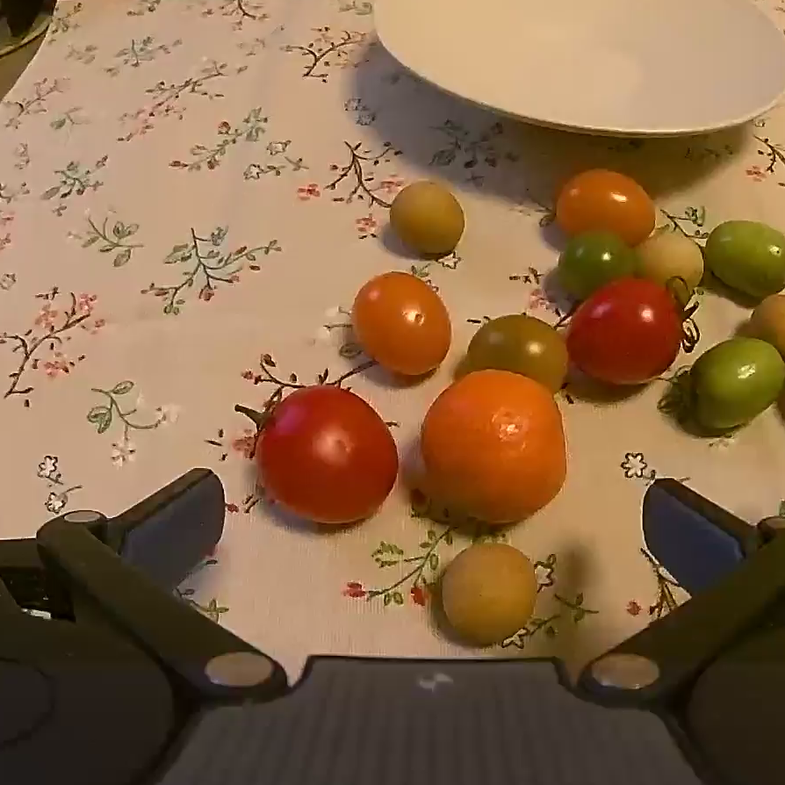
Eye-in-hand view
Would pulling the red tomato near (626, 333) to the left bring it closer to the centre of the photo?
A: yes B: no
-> A
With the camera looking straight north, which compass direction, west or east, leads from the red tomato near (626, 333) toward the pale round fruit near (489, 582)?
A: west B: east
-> A
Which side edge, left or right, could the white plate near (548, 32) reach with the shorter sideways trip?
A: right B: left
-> A
